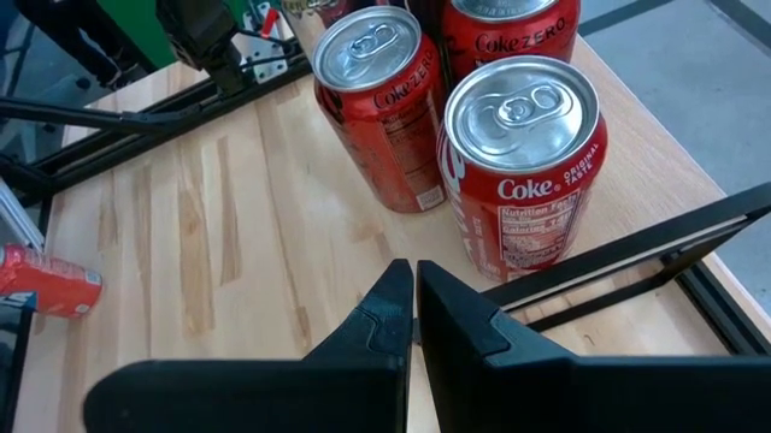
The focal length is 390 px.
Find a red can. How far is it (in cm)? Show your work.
Pixel: (494, 29)
Edges: (446, 40), (574, 40)
Size in the image = 574 − 446 = 128 px
True size ≈ 5.9 cm
Depth = focal length × true size ÷ size in the image = 390 × 5.9 ÷ 128 = 18.0 cm
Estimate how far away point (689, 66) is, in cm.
134.2
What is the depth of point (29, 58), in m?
2.656
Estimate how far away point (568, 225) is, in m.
0.167
